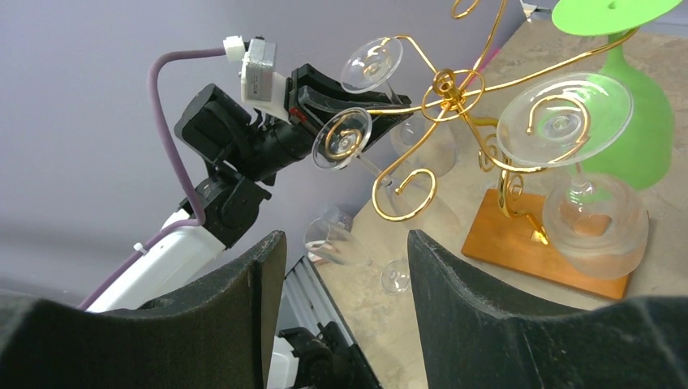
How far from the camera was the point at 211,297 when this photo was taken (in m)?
0.078

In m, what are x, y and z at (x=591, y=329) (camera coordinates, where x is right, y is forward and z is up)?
(0.029, 0.041, -0.015)

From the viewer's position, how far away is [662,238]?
0.423 meters

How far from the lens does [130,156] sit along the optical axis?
0.570m

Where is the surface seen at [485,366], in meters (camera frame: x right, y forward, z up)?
(0.025, 0.065, -0.031)

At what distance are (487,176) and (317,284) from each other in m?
0.416

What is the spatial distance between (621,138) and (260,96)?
302 mm

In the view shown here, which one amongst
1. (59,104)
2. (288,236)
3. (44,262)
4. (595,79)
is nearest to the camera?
(595,79)

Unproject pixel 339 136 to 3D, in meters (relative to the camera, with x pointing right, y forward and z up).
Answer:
(-0.011, 0.344, 0.062)

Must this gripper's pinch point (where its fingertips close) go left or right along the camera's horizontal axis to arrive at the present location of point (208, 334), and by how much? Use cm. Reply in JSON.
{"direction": "left", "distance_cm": 2.6}

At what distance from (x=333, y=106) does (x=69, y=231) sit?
1.745 feet

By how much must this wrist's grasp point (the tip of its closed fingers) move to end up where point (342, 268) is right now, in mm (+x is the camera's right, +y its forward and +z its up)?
(-15, 599, -130)

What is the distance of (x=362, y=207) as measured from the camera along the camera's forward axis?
2.737 feet

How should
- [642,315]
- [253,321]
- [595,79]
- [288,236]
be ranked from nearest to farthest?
[642,315], [253,321], [595,79], [288,236]

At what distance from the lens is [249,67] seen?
0.306 meters

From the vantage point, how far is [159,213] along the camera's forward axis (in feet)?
2.095

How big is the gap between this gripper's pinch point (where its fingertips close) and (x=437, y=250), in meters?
0.047

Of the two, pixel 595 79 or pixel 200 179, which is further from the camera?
pixel 200 179

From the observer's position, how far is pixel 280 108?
34.1 cm

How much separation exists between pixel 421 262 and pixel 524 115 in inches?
5.96

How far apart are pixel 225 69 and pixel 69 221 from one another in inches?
14.25

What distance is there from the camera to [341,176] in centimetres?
77.3

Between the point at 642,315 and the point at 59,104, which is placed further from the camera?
the point at 59,104

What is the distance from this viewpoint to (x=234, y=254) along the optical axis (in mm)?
756

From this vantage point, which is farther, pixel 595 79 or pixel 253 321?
pixel 595 79

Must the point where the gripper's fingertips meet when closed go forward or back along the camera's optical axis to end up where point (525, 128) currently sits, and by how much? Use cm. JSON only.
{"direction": "forward", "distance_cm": 7.1}

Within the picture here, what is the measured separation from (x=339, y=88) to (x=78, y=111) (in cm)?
41.2
